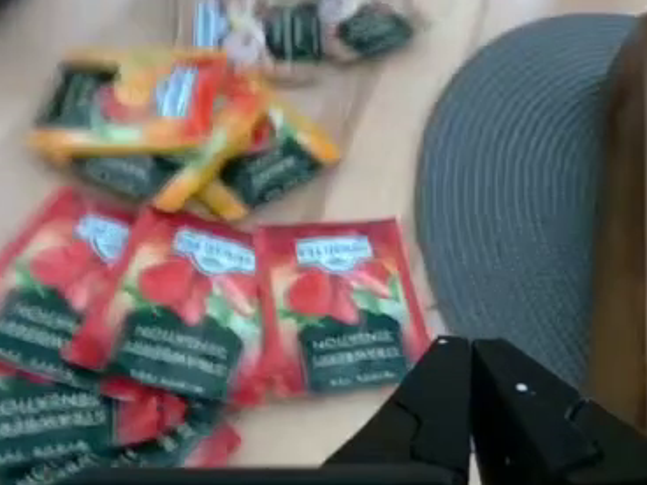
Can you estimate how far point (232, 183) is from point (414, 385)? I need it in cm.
19.4
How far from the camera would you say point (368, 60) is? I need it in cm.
32.1
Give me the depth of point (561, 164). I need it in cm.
29.2
